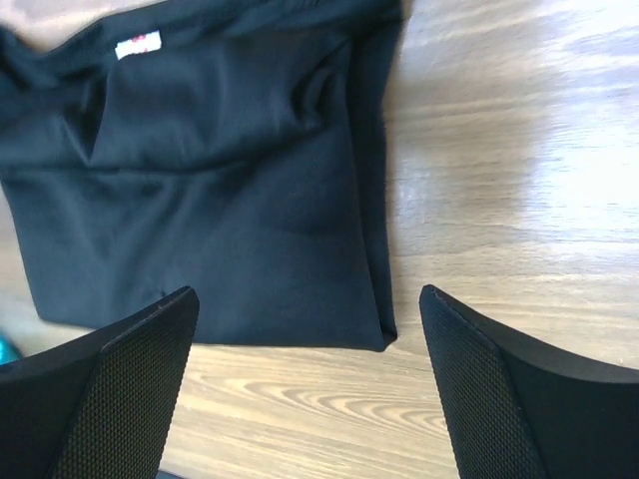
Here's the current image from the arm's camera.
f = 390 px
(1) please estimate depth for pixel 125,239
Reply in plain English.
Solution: Along the camera's viewing axis, pixel 125,239 is 22 centimeters out.
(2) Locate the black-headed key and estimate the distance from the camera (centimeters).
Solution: I can't tell, because I don't see any black-headed key.
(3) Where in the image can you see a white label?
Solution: 138,44
